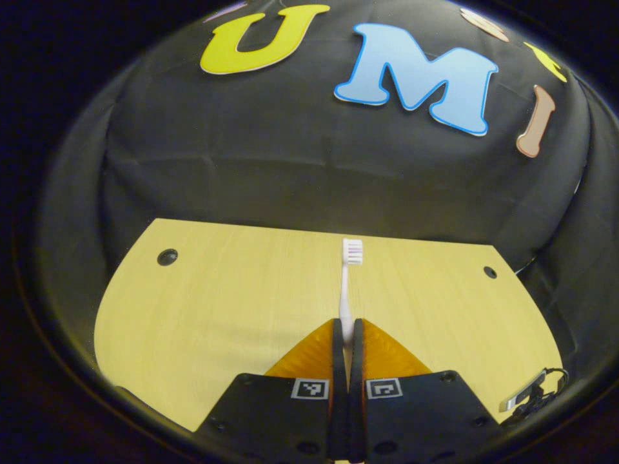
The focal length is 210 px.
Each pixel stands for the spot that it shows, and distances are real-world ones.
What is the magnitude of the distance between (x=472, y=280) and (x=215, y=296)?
644 millimetres

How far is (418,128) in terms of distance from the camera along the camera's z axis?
381mm

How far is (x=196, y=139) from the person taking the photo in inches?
18.48

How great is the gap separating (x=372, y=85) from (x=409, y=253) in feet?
1.643

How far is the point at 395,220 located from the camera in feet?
1.830

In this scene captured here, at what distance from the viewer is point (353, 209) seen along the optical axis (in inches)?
21.91

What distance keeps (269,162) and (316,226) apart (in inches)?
9.87

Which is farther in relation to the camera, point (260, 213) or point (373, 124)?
point (260, 213)

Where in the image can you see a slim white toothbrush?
[345, 309]

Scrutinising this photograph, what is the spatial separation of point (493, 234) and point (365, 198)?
0.509m

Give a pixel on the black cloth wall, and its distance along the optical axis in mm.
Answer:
(316,174), 505 mm

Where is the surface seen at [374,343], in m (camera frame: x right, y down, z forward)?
(0.036, 0.076, 0.102)

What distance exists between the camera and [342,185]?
1.692 feet

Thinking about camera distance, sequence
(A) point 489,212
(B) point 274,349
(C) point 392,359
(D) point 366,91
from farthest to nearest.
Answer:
1. (A) point 489,212
2. (D) point 366,91
3. (B) point 274,349
4. (C) point 392,359

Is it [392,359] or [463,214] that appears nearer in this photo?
[392,359]

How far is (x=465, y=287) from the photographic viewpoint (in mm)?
404

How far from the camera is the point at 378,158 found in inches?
17.81

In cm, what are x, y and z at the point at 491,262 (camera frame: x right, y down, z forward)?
(60.7, 11.8, 49.1)

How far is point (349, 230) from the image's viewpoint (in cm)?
60.2
